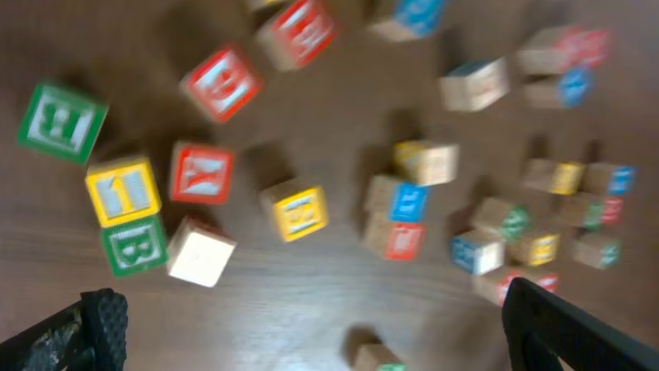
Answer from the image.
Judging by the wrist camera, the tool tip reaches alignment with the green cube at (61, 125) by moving up.
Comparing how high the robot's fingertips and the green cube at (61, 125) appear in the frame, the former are lower.
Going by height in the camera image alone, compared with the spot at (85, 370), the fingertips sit higher.
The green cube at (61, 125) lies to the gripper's left.
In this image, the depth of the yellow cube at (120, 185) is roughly 192 millimetres.
